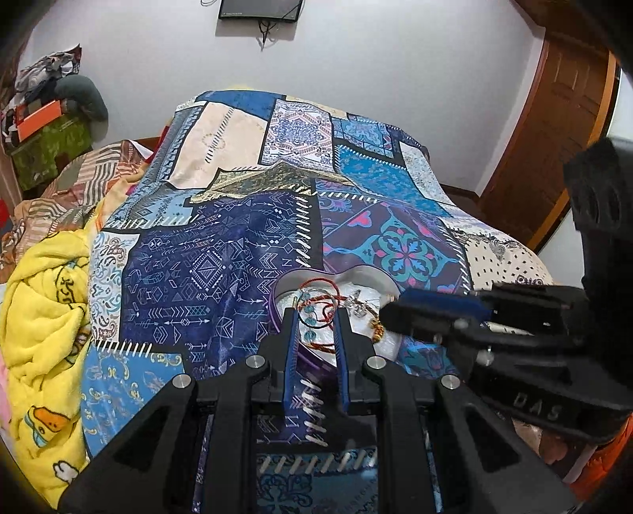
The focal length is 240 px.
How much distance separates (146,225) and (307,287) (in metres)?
0.22

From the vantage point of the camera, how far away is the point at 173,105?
3.239 feet

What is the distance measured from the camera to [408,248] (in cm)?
25.6

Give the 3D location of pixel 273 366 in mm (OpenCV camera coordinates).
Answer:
(-15, 39, 78)

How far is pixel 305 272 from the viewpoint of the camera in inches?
7.03

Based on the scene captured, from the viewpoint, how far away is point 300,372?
15.0cm

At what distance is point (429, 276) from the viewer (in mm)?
242

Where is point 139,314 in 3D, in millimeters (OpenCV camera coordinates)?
(-165, 55, 175)

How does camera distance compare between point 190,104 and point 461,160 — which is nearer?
point 190,104

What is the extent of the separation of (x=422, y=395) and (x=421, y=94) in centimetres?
169.8

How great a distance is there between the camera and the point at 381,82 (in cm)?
114.3

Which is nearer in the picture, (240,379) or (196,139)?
(240,379)

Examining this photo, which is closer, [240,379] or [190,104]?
[240,379]

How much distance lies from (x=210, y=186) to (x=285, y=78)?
109.1 centimetres

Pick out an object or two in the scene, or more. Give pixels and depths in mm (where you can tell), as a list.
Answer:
- yellow blanket (44, 316)
- bedspread (222, 253): 195 mm

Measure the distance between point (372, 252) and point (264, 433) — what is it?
0.19 m

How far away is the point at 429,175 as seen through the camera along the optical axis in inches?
25.69

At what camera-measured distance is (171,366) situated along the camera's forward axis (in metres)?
0.16
